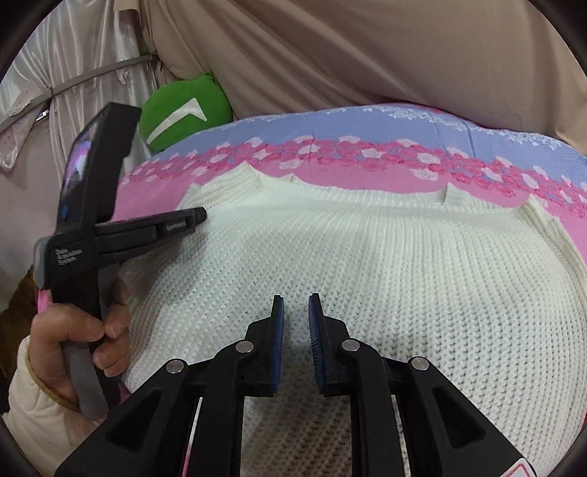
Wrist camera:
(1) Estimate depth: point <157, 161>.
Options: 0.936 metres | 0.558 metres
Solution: 0.558 metres
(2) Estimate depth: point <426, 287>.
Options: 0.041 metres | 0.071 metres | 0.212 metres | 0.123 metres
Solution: 0.123 metres
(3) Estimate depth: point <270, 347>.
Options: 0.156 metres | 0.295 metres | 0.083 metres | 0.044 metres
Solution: 0.083 metres
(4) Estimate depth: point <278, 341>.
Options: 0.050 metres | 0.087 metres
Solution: 0.087 metres
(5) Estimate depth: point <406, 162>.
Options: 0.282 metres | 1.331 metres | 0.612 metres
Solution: 0.282 metres
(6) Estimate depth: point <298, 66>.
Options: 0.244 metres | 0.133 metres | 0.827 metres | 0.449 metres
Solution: 0.449 metres
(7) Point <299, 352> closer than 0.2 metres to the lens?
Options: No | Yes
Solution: Yes
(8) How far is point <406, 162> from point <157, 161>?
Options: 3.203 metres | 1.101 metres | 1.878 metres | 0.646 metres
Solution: 0.646 metres
